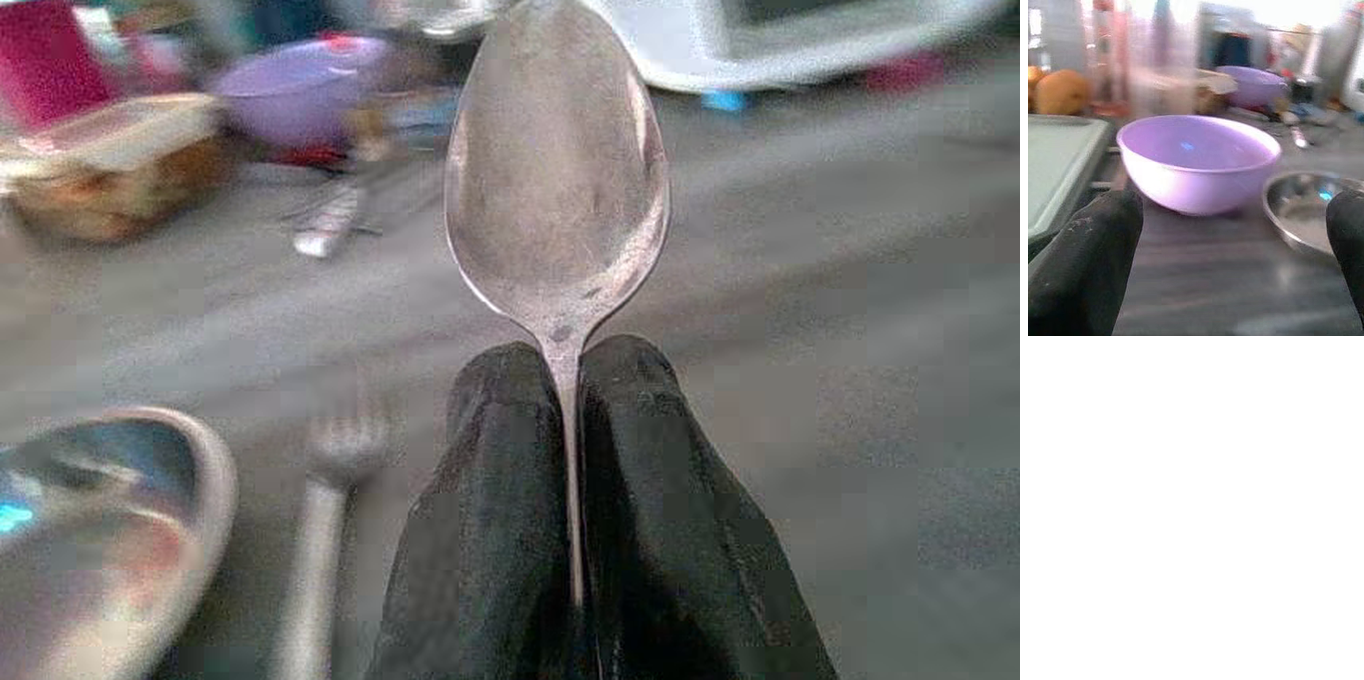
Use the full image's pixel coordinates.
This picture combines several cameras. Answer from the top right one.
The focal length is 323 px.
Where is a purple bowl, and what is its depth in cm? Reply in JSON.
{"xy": [1196, 159], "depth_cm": 32.3}
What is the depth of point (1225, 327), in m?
0.187
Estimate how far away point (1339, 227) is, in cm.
9.1
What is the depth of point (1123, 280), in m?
0.083
